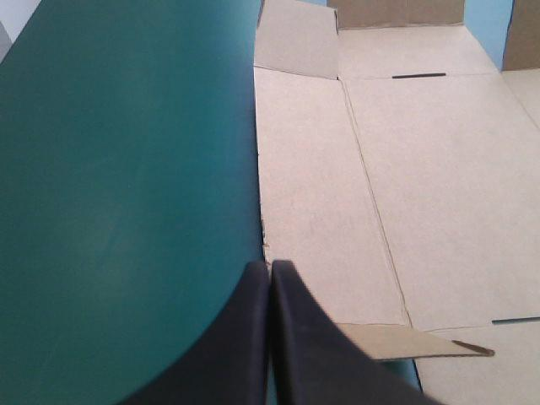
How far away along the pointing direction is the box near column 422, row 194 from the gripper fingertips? 236 mm.
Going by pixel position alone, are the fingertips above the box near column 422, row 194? No.
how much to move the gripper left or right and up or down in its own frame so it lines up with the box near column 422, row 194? 136 mm to the right; 68 mm down.
